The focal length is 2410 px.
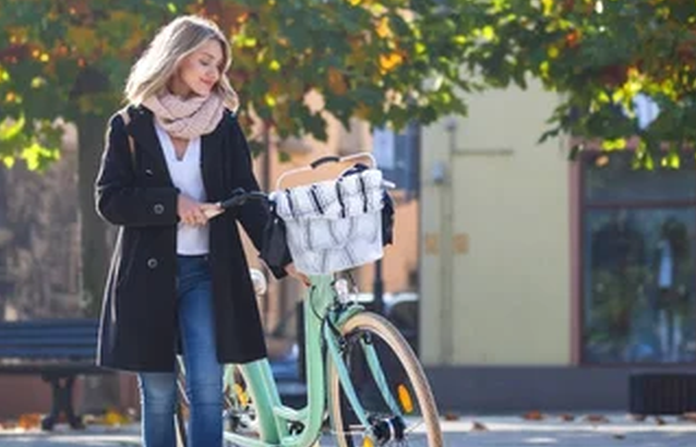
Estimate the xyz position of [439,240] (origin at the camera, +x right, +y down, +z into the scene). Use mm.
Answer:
(1217, 232, 32048)

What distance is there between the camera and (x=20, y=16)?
1998 centimetres

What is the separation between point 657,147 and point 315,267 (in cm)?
1125

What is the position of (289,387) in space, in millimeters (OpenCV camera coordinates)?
(-560, 1555, 22978)

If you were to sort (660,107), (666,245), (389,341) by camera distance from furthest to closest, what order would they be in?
1. (666,245)
2. (660,107)
3. (389,341)

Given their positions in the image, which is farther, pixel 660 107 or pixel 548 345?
pixel 548 345

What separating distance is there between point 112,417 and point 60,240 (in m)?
14.8

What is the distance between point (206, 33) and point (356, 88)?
12.6m

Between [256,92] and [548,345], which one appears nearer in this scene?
[256,92]

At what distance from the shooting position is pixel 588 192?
3165cm

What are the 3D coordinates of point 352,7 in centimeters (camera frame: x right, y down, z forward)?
(4, -190, 2122)

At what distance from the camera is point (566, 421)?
23.7m

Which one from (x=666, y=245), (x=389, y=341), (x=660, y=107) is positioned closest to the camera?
(x=389, y=341)

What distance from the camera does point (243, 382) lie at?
9623mm

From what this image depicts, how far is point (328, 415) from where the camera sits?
29.1ft

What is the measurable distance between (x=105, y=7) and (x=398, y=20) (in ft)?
9.19

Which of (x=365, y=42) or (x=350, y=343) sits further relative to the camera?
(x=365, y=42)

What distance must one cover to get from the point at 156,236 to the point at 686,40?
1067 cm

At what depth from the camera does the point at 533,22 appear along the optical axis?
20620mm

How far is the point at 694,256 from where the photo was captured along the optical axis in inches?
1226

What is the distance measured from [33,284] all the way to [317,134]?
14758 millimetres

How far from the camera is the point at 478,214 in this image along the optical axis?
31974 millimetres

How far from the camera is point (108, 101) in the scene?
2102 centimetres
